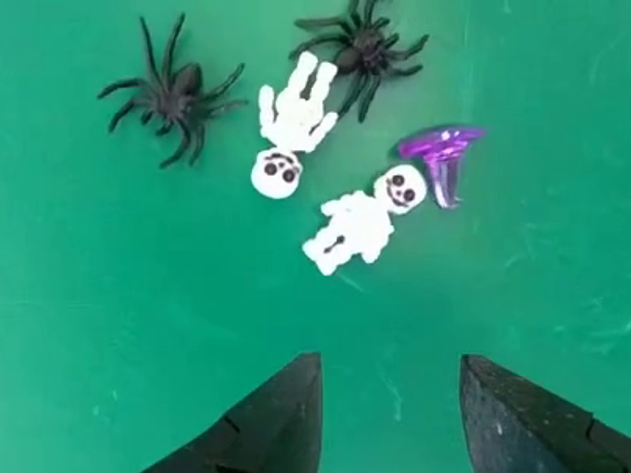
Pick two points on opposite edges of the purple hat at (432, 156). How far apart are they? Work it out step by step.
Physical size ≈ 1.9 cm
Endpoints: (398, 144), (459, 166)
Apparent size = √((459 − 398)² + (166 − 144)²) = 65 px
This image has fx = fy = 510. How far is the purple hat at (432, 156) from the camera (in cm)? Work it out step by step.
Depth = focal length × physical size ÷ apparent size = 510 × 1.9 ÷ 65 = 14.9 cm
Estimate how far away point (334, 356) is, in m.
0.15
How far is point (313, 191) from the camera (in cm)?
13.7
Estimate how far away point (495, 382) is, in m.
0.09
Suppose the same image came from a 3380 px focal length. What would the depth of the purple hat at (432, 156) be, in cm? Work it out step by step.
Depth = focal length × physical size ÷ apparent size = 3380 × 1.9 ÷ 65 = 98.8 cm
